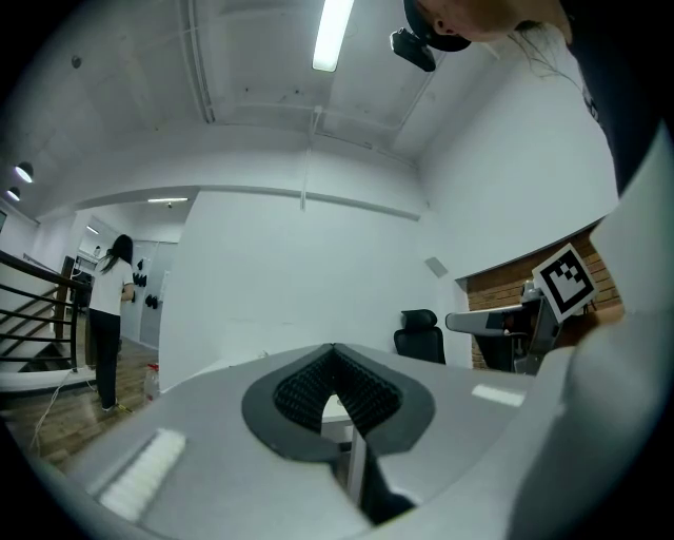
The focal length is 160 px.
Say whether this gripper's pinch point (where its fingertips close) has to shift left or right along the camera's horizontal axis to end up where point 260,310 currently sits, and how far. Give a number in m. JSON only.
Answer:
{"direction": "left", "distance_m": 0.534}

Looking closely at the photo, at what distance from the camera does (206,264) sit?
1.029 metres

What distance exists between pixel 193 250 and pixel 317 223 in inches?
42.32

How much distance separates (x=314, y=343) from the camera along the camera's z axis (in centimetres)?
104.8

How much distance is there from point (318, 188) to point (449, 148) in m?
1.717

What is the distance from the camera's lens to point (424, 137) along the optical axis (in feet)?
5.612

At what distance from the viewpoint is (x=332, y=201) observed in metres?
1.468

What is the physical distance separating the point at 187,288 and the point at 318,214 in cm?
123.5

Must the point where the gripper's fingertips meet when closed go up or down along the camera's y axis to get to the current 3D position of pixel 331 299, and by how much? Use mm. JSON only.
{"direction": "down", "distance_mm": 181}

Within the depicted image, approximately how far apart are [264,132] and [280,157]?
2.014 ft

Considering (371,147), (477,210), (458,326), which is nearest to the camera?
(458,326)

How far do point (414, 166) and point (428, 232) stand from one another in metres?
1.168

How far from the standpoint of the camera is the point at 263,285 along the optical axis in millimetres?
1092

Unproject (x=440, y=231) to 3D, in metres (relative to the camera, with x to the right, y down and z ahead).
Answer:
(1.177, -0.408, 1.569)

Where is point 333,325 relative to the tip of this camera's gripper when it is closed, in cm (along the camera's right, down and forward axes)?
(-2.5, 36.6, 100.7)

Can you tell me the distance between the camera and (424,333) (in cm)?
112.5

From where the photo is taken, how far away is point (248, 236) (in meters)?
1.172

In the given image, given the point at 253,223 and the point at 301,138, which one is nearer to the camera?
the point at 253,223

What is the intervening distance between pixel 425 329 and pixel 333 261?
3.135ft

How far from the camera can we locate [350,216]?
1462 mm

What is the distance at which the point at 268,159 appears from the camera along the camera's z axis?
142.1 centimetres

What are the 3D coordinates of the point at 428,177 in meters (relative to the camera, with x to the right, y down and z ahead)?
(1.252, -1.223, 1.806)

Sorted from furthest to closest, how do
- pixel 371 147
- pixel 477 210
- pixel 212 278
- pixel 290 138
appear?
pixel 371 147 > pixel 290 138 > pixel 477 210 > pixel 212 278

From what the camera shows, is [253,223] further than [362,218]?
No

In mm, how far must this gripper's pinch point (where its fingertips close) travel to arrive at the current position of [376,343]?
1203

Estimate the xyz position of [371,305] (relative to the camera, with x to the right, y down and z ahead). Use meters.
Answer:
(0.284, 0.300, 1.233)

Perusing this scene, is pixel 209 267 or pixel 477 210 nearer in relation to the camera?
pixel 209 267
